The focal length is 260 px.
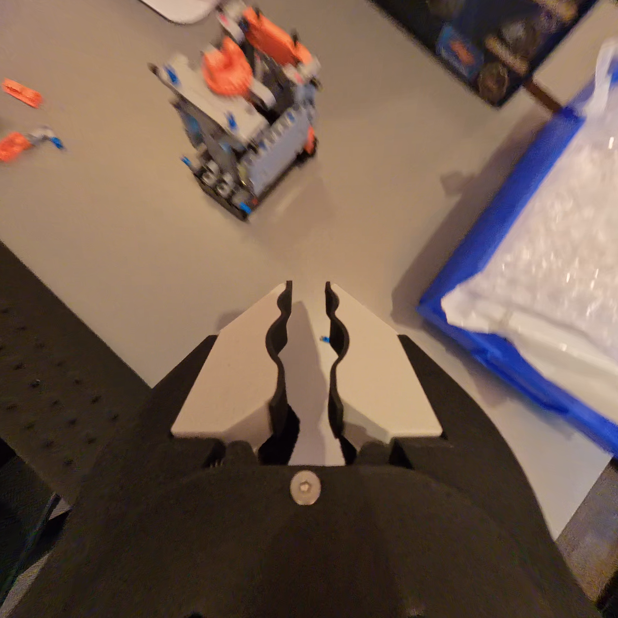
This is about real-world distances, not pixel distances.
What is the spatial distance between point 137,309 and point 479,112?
1.353 ft

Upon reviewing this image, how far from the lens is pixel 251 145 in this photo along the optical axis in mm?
190

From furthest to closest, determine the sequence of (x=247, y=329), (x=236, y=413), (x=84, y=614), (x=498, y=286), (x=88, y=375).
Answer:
(x=88, y=375)
(x=498, y=286)
(x=247, y=329)
(x=236, y=413)
(x=84, y=614)

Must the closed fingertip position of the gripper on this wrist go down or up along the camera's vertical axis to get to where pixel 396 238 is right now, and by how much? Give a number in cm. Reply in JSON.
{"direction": "up", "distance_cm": 5.7}

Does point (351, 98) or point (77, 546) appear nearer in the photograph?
point (77, 546)

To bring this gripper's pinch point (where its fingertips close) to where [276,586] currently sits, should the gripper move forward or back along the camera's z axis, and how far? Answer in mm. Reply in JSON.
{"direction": "back", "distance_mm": 114}

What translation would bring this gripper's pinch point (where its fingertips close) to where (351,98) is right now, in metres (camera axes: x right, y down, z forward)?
(0.046, -0.213, 0.128)

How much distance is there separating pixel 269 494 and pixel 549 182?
25.3 cm

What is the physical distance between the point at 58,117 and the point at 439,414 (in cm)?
40.7

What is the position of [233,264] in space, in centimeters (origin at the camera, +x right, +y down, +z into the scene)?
(-7.4, -4.4, 25.2)

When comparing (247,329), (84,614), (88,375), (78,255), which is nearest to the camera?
(84,614)

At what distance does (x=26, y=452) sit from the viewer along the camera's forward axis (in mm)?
205

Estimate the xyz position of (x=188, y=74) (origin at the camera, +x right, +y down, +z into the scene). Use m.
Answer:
(-0.078, -0.151, 0.167)

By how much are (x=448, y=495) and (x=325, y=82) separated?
1.194 ft

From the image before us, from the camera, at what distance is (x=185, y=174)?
260 millimetres

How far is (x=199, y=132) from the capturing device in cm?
20.8

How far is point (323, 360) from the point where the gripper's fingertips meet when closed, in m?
0.113

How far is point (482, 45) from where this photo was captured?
25.3cm

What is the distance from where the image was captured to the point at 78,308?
0.783 feet

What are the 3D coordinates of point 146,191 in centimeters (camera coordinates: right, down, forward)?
(-16.0, -11.6, 25.6)

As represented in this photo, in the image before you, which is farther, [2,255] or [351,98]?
[351,98]

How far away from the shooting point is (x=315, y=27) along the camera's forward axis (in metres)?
0.288

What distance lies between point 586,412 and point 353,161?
0.297 m

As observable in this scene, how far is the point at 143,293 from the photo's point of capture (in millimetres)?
244

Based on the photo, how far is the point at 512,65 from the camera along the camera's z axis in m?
0.248

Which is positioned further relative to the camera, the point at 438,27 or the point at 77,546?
the point at 438,27

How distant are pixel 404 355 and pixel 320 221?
0.206 m
